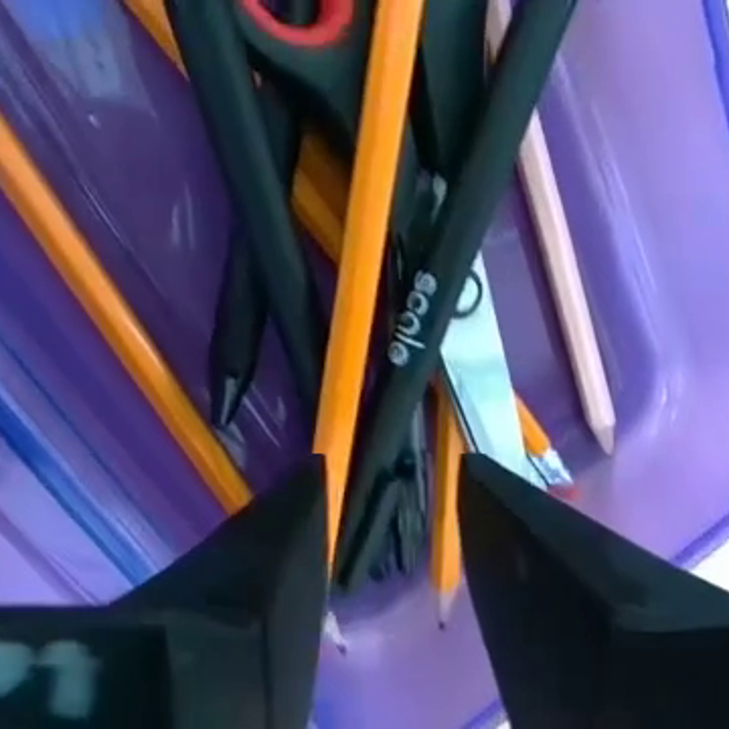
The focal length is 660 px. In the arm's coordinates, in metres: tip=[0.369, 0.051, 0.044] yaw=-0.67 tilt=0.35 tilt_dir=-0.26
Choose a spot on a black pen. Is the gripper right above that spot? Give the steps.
Black pen: pixel (401, 353)
Spot straight below the gripper: (360, 447)
Gap right in the image ≈ 0.007 m
Gap up in the image ≈ 0.018 m
Image right, in the arm's axes = (cos(yaw), sin(yaw)) = (cos(-0.67), sin(-0.67)) = (0.784, -0.621)
Image up, in the arm's axes = (-sin(yaw), cos(yaw)) = (0.621, 0.784)
Move = gap right × image right + gap up × image up = 0.007 × (0.784, -0.621) + 0.018 × (0.621, 0.784) = (0.017, 0.010) m
Goal = tip + move = (0.369, 0.051) + (0.017, 0.010) = (0.386, 0.061) m
Length of the move = √(0.017² + 0.010²) = 0.01972 m
Lined up (within 0.02 m)? 0.01972 < 0.02, so yes
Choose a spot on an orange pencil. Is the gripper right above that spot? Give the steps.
Orange pencil: pixel (367, 225)
Spot straight below the gripper: (360, 447)
Gap right in the image ≈ -0.003 m
Gap up in the image ≈ 0.042 m
Image right, in the arm's axes = (cos(yaw), sin(yaw)) = (cos(-0.67), sin(-0.67)) = (0.784, -0.621)
Image up, in the arm's axes = (-sin(yaw), cos(yaw)) = (0.621, 0.784)
Move = gap right × image right + gap up × image up = -0.003 × (0.784, -0.621) + 0.042 × (0.621, 0.784) = (0.024, 0.035) m
Goal = tip + move = (0.369, 0.051) + (0.024, 0.035) = (0.393, 0.086) m
Length of the move = √(0.024² + 0.035²) = 0.042 m
Lined up (within 0.02 m)? 0.042 ≥ 0.02, so no
